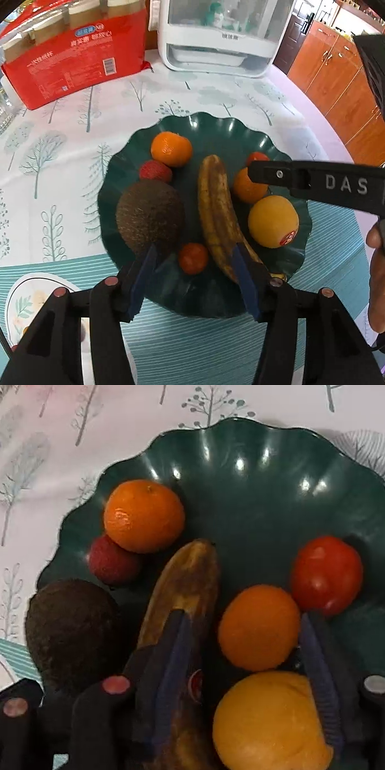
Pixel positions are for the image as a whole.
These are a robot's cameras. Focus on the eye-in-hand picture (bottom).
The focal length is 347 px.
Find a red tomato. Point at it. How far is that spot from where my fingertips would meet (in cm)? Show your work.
Where the fingertips would meet: pixel (247, 623), depth: about 12.9 cm
Red tomato: pixel (326, 575), depth: about 14.9 cm
Forward = object depth - fingertip depth = 14.9 - 12.9 = 2.0 cm
Right of the fingertips: about 3.5 cm
Down from the fingertips: about -1.6 cm
Distance = sqrt(forward^2 + right^2 + down^2) = sqrt(2.0^2 + 3.5^2 + (-1.6)^2) = 4.3 cm
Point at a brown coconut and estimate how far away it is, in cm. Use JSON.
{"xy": [68, 632], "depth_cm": 15.5}
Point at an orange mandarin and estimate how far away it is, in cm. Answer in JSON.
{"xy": [259, 634], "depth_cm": 13.9}
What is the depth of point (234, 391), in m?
0.244
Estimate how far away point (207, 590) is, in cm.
16.1
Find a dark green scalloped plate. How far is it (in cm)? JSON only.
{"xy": [261, 462], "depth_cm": 19.1}
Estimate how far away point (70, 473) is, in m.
0.276
